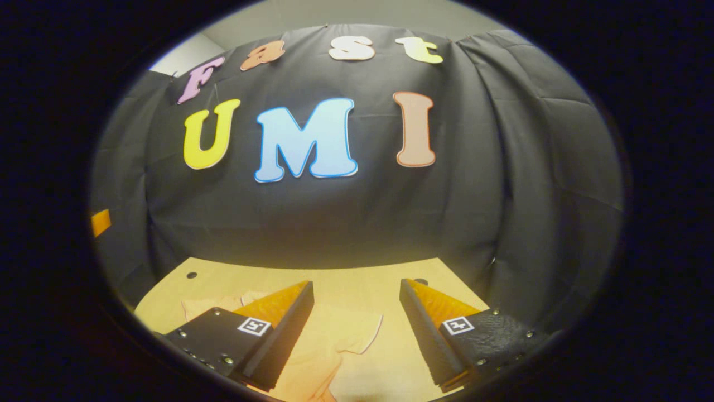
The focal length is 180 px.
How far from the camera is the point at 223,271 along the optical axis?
516mm

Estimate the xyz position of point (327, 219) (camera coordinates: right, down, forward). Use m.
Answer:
(-0.100, 0.051, 0.582)

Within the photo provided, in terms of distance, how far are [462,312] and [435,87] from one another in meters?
0.820

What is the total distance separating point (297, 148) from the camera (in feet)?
1.772

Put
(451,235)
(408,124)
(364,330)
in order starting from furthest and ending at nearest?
(451,235)
(408,124)
(364,330)

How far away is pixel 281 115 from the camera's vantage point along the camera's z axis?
52.4cm

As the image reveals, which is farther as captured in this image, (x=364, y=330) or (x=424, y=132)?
(x=424, y=132)

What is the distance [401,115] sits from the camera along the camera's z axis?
0.544 meters

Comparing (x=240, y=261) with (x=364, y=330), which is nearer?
(x=364, y=330)

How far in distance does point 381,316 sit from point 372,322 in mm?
34

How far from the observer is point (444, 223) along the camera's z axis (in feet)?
1.980

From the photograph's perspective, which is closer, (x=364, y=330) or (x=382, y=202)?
(x=364, y=330)

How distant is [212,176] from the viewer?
20.38 inches

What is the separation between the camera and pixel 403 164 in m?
0.564

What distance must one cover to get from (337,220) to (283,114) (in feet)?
1.557

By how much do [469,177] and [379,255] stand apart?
46.7cm

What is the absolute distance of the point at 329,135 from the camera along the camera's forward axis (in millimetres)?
540

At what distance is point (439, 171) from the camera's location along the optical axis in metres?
0.575

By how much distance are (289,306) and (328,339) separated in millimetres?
336

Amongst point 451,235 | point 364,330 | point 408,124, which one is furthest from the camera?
point 451,235

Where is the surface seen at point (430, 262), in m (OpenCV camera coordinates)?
(0.273, 0.244, 0.606)

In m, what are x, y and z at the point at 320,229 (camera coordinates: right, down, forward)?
(-0.126, 0.092, 0.587)

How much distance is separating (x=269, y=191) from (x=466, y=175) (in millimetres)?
700
